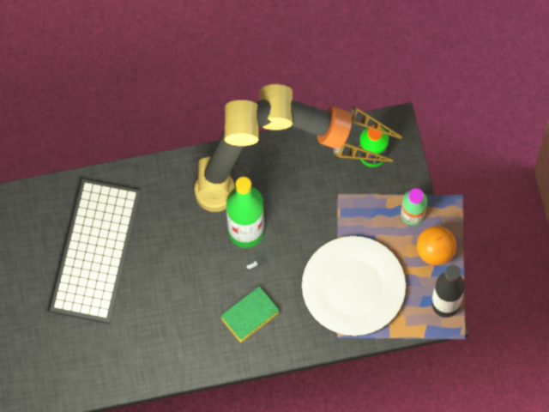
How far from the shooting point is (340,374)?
5477mm

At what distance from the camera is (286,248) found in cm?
488.9

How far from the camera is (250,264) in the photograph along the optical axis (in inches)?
192.05

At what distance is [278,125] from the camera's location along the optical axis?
4570mm

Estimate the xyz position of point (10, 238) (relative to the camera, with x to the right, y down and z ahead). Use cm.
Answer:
(-56.3, 6.9, 490.1)

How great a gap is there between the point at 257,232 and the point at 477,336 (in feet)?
2.946

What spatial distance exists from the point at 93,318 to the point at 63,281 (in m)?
0.103

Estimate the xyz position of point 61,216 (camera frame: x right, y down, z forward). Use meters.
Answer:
(-0.456, 0.023, 4.915)

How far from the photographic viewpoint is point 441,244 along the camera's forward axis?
15.783 feet

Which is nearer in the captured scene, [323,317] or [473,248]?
[323,317]

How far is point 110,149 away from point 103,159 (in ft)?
0.097

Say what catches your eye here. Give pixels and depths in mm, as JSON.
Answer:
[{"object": "bottle", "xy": [373, 145], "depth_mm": 4848}]

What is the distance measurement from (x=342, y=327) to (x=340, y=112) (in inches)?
19.52

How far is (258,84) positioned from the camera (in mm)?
5718

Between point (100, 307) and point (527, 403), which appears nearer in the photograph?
point (100, 307)

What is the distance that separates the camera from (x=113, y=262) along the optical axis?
486.4 centimetres

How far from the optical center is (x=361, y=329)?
4.815 meters
